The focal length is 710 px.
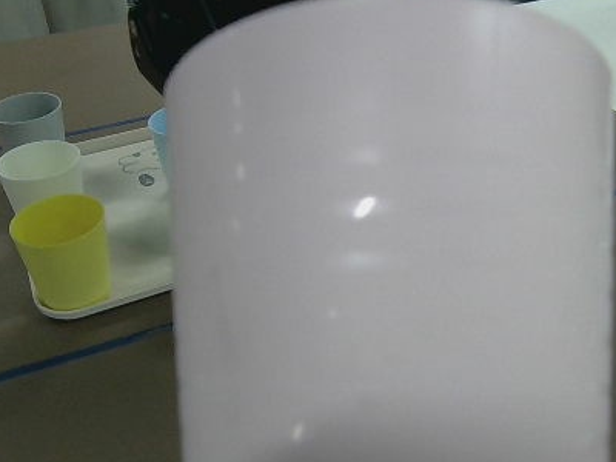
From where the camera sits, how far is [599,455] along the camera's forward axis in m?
0.138

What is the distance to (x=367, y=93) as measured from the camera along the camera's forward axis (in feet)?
0.401

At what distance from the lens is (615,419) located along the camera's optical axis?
0.507m

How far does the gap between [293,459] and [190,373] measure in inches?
1.23

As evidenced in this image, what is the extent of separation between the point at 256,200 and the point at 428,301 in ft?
0.115

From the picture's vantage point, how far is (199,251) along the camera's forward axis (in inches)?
5.45

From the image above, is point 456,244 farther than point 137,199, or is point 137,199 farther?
point 137,199

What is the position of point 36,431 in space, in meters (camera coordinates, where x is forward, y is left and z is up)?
(0.512, 0.195, -0.144)

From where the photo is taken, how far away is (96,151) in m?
0.850

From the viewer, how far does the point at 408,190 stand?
0.121 metres

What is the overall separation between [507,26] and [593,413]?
7.3 cm

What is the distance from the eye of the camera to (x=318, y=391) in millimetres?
121

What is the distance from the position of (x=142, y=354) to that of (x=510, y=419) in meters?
0.485

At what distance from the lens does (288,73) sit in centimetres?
12.6

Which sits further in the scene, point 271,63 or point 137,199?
point 137,199

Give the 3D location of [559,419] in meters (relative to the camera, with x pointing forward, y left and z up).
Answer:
(0.127, -0.044, -0.033)

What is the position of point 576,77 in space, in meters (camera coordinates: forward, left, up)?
(0.136, -0.051, 0.029)

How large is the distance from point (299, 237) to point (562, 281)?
1.91 inches

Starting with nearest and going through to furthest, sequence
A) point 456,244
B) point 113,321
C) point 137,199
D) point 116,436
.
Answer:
point 456,244, point 116,436, point 113,321, point 137,199

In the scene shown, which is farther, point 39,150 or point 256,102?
point 39,150

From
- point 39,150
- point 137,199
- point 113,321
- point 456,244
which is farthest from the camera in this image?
point 137,199

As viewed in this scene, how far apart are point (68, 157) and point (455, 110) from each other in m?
0.635

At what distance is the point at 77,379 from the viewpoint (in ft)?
1.812
